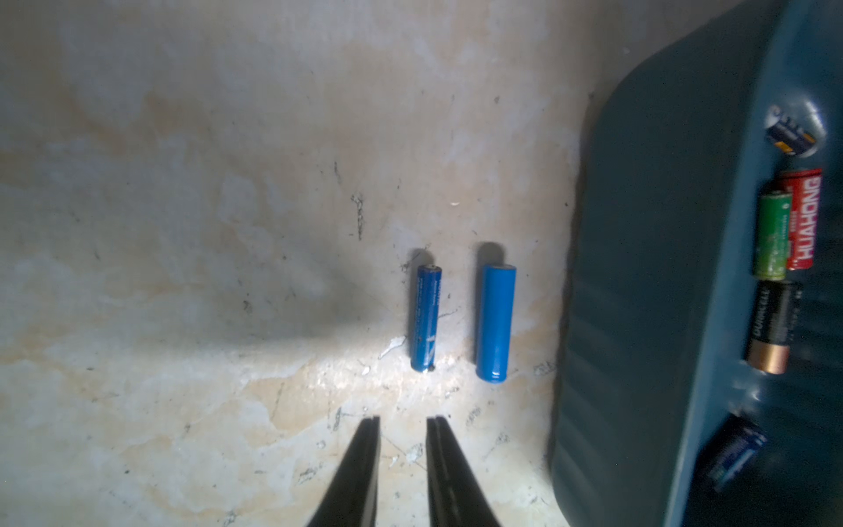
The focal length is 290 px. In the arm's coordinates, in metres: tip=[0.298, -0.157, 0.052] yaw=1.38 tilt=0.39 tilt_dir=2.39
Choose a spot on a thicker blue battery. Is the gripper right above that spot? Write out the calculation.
Thicker blue battery: at (498, 275)
Spot straight below the gripper: (395, 371)
Error right in the image ≈ 0.042 m
Error up in the image ≈ 0.041 m
Image right, in the arm's axes = (cos(yaw), sin(yaw)) = (cos(1.38), sin(1.38)) = (0.190, 0.982)
Image up, in the arm's axes = (-sin(yaw), cos(yaw)) = (-0.982, 0.190)
Move = error right × image right + error up × image up = 0.042 × (0.190, 0.982) + 0.041 × (-0.982, 0.190) = (-0.032, 0.049) m
Goal = tip + move = (0.298, -0.157) + (-0.032, 0.049) = (0.266, -0.108) m
Length of the move = √((-0.032)² + 0.049²) = 0.059 m
Lined up (within 0.02 m)? 0.059 ≥ 0.02, so no
